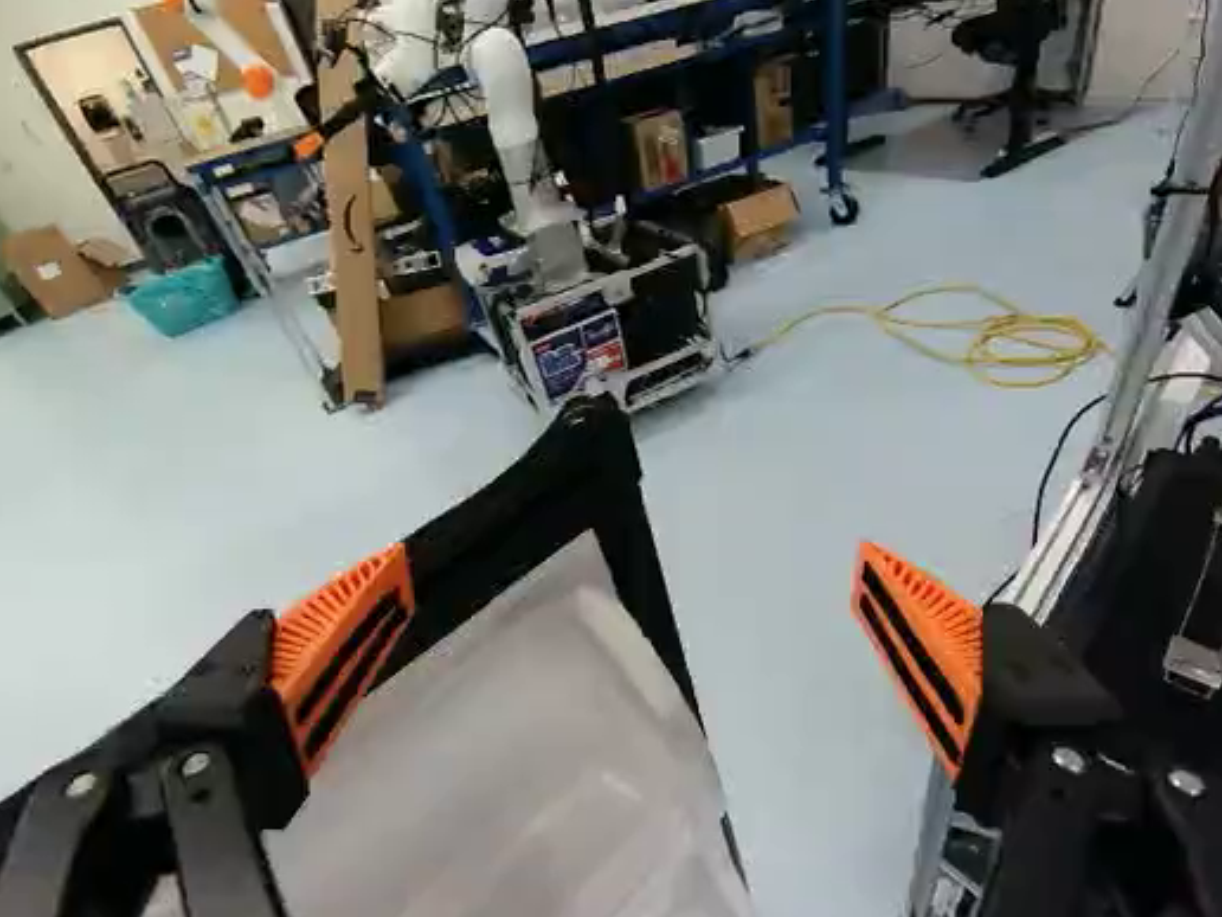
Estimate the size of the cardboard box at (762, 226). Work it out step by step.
Physical size ≈ 25.2 cm
Edges: (754, 195), (769, 252)
Size in the image = sqrt((769 - 754)^2 + (252 - 195)^2) = 59 px
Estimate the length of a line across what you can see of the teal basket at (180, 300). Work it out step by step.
Physical size ≈ 32.8 cm
Edges: (170, 272), (191, 327)
Size in the image = sqrt((191 - 170)^2 + (327 - 272)^2) = 59 px
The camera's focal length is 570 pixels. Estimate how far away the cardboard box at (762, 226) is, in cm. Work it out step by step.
Depth = focal length * physical size / size in the image = 570 * 25.2 / 59 = 243.5 cm
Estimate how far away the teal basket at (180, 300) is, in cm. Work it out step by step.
Depth = focal length * physical size / size in the image = 570 * 32.8 / 59 = 316.9 cm
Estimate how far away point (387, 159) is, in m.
2.421
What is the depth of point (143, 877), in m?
0.106
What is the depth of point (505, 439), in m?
1.760
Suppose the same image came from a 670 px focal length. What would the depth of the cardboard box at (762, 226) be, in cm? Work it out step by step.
Depth = focal length * physical size / size in the image = 670 * 25.2 / 59 = 286.2 cm
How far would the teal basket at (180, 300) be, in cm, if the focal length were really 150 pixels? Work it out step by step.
Depth = focal length * physical size / size in the image = 150 * 32.8 / 59 = 83.4 cm
